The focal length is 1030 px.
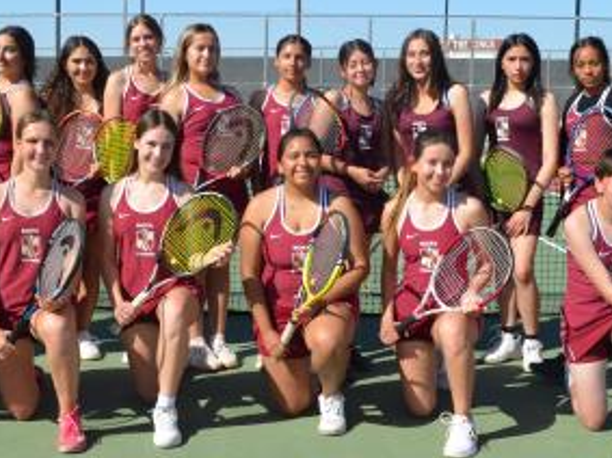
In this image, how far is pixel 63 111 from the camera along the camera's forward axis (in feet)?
17.0

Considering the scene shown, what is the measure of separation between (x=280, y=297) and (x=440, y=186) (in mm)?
811

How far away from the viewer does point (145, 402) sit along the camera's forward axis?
178 inches

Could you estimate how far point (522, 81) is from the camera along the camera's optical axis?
5022mm

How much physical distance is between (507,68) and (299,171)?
4.52 feet

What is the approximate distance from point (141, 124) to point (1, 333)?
1.04 m

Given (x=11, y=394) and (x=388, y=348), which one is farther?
(x=388, y=348)

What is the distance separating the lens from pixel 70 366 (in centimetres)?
398

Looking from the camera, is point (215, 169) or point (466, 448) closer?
point (466, 448)

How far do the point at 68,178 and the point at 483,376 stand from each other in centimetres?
223

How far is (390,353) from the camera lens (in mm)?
5475

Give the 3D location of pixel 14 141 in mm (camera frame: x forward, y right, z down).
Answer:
(5027, -1450, -434)

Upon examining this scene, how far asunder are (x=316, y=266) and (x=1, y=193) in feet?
4.39

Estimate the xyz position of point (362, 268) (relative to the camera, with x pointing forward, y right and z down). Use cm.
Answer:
(431, 23, 17)

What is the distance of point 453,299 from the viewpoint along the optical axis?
426cm

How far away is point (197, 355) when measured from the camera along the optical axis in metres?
5.07

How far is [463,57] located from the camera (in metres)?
20.3

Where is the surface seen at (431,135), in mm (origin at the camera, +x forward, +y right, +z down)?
(4335, 523, -395)

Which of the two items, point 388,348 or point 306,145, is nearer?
point 306,145

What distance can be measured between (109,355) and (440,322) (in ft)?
6.34

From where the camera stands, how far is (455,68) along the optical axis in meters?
20.0
